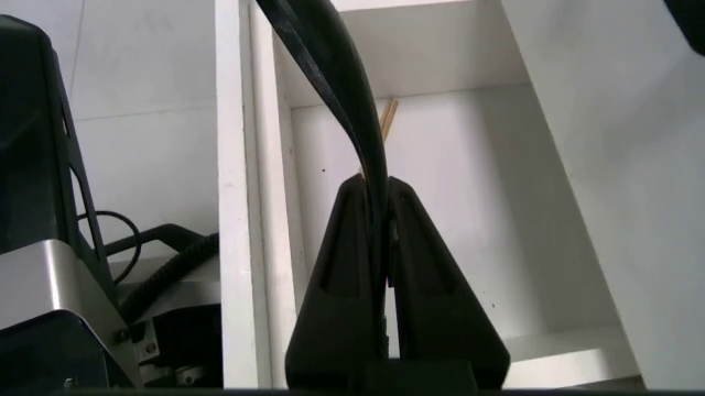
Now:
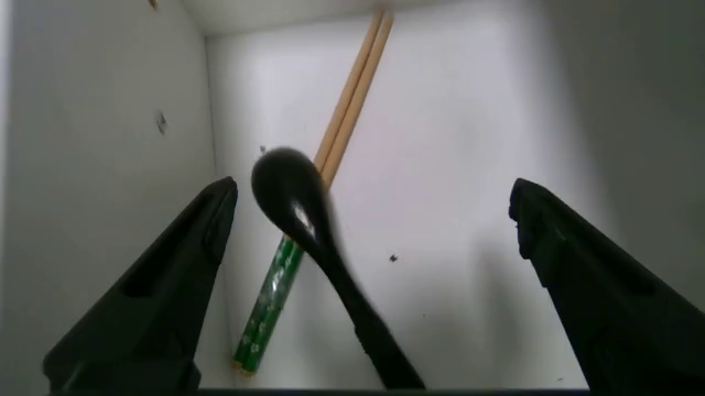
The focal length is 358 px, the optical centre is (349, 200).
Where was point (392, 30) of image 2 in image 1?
[397, 108]
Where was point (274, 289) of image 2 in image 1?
hidden
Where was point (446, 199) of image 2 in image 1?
[425, 199]
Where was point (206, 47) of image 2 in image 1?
[291, 113]
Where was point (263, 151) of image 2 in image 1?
[324, 171]
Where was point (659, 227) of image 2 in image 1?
[537, 215]
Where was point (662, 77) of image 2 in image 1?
[540, 138]
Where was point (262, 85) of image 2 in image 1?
[323, 135]
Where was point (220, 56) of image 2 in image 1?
[299, 118]
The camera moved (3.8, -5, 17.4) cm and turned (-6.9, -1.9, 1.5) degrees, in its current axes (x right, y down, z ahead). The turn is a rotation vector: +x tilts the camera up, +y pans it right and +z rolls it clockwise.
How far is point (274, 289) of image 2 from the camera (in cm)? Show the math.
Same point in image 1: hidden, so can't triangulate
Depth ≈ 20.4 cm
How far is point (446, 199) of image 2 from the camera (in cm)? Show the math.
Same point in image 1: (425, 199)
Lens distortion: small
Corrected for the turn = (425, 199) rotated by (6.9, 1.9, -1.5) degrees = (438, 153)
Disparity in y = 153 - 199 = -46 px
Pixels from centre = 153 - 200 = -47 px
Depth = (focal length · move down - pixels from centre · move ahead) / disparity = (358 · (-5) - (-47) · 17.4) / (-46) = (-1790 - (-817.8)) / (-46) = -972.2 / (-46) = 21.1 cm
